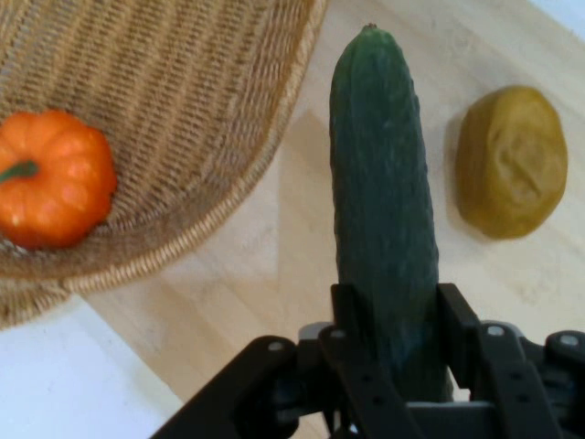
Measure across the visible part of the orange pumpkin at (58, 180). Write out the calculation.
Physical span ≈ 8.1 cm
Edges: (58, 110), (58, 249)
Span in pixels = 249 - 110 = 139 px
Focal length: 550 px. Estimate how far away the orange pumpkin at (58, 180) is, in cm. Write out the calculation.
Distance from the camera = focal length × physical span / span in pixels = 550 × 8.1 / 139 = 32.1 cm
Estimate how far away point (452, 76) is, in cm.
37.5
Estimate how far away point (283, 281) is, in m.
0.347
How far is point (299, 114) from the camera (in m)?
0.373
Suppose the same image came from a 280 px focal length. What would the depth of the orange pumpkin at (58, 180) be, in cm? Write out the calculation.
Distance from the camera = focal length × physical span / span in pixels = 280 × 8.1 / 139 = 16.3 cm
